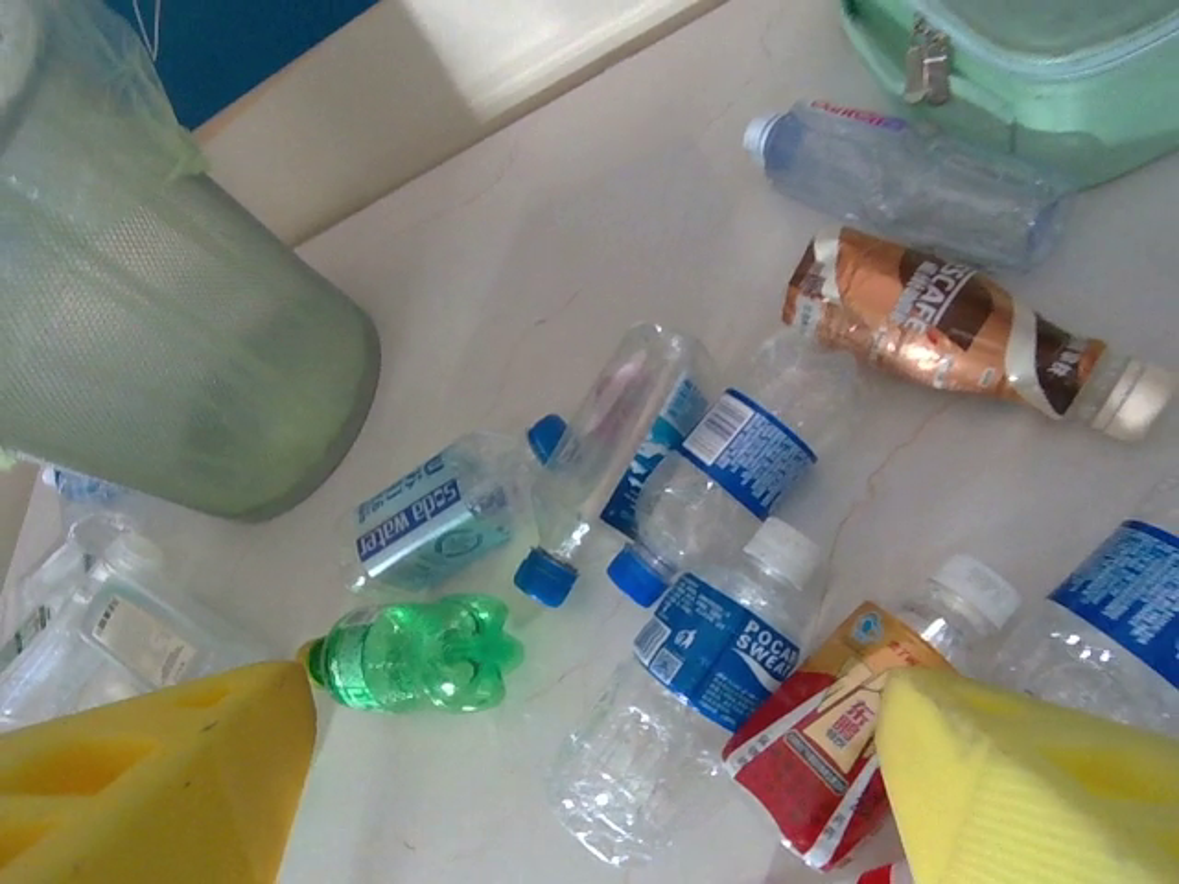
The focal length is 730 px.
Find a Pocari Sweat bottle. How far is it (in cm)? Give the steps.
Location: (787, 406)
Edge pixels: (631, 594), (835, 350)
Apparent span = √((835 − 631)² + (594 − 350)²) = 318 px
Real span ≈ 15.4 cm
Depth = focal length × real span ÷ apparent span = 730 × 15.4 ÷ 318 = 35.4 cm
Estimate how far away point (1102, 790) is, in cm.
7.1
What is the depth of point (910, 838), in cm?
8.7
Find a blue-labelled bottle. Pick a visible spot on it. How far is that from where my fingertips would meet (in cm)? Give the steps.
Where the fingertips would meet: at (596, 700), depth ≈ 9.4 cm
Blue-labelled bottle: at (455, 507), depth ≈ 41.0 cm
Forward = object depth − fingertip depth = 41.0 − 9.4 = 31.6 cm
Right of the fingertips ≈ -7.5 cm
Down from the fingertips ≈ 0.3 cm
Distance = √(forward² + right² + down²) = √(31.6² + (-7.5)² + 0.3²) = 32.5 cm
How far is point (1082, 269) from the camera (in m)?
0.350
